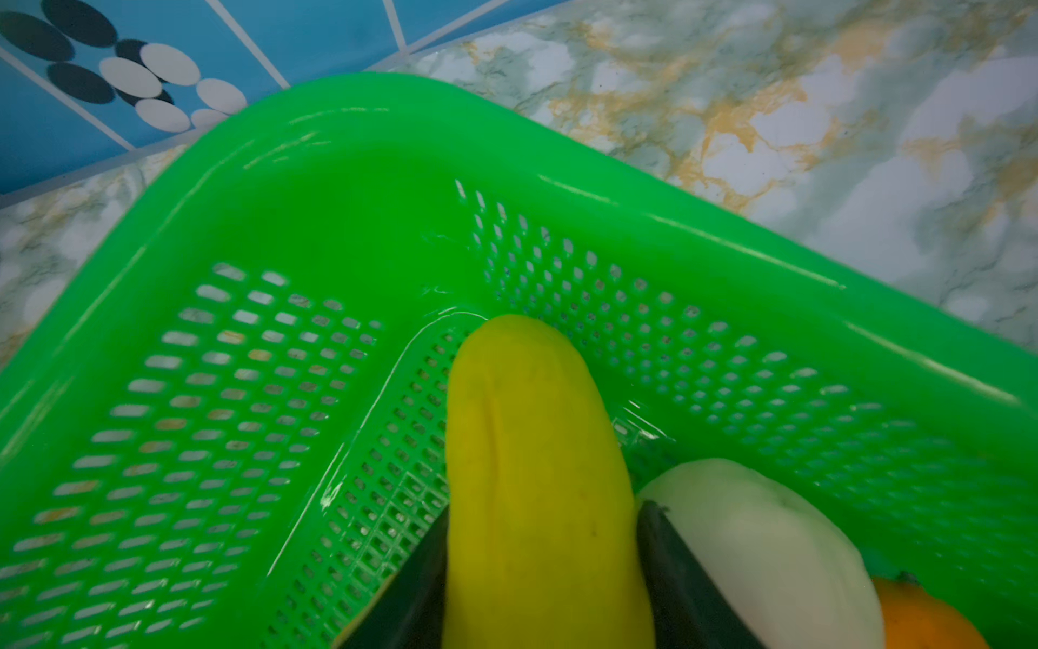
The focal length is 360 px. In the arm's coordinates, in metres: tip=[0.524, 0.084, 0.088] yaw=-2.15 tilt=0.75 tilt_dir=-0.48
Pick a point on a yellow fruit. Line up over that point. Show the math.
Yellow fruit: pixel (545, 584)
Spot straight below the gripper: (539, 524)
Gap right in the picture ≈ 0.004 m
Gap up in the picture ≈ -0.004 m
Picture right, in the arm's axes = (cos(yaw), sin(yaw)) = (cos(-2.15), sin(-2.15)) = (-0.547, -0.837)
Picture up, in the arm's axes = (-sin(yaw), cos(yaw)) = (0.837, -0.547)
Move = gap right × picture right + gap up × picture up = 0.004 × (-0.547, -0.837) + (-0.004) × (0.837, -0.547) = (-0.006, -0.001) m
Goal = tip + move = (0.524, 0.084) + (-0.006, -0.001) = (0.518, 0.083) m
Length of the move = √((-0.006)² + (-0.001)²) = 0.006 m
Lined up already (within 0.02 m)? 0.006 < 0.02, so yes
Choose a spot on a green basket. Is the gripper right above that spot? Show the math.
Green basket: pixel (225, 384)
Spot straight below the gripper: (539, 524)
Gap right in the picture ≈ -0.106 m
Gap up in the picture ≈ 0.034 m
Picture right, in the arm's axes = (cos(yaw), sin(yaw)) = (cos(-2.15), sin(-2.15)) = (-0.547, -0.837)
Picture up, in the arm's axes = (-sin(yaw), cos(yaw)) = (0.837, -0.547)
Move = gap right × picture right + gap up × picture up = -0.106 × (-0.547, -0.837) + 0.034 × (0.837, -0.547) = (0.086, 0.070) m
Goal = tip + move = (0.524, 0.084) + (0.086, 0.070) = (0.610, 0.154) m
Length of the move = √(0.086² + 0.070²) = 0.111 m
Lined up (within 0.02 m)? 0.111 ≥ 0.02, so no
